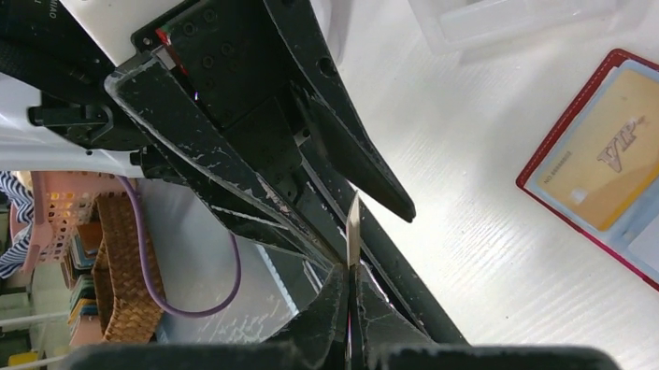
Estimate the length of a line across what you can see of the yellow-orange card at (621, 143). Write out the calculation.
Physical span ≈ 5.6 cm
Edges: (585, 111), (657, 176)
Span in pixels = √((657 - 585)² + (176 - 111)²) = 97 px
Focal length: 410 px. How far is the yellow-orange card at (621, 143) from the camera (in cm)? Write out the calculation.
Depth = focal length × physical span / span in pixels = 410 × 5.6 / 97 = 23.7 cm
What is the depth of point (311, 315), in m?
0.10
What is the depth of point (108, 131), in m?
0.27
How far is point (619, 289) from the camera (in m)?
0.25
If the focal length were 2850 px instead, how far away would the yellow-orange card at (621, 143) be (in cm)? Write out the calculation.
Depth = focal length × physical span / span in pixels = 2850 × 5.6 / 97 = 164.5 cm
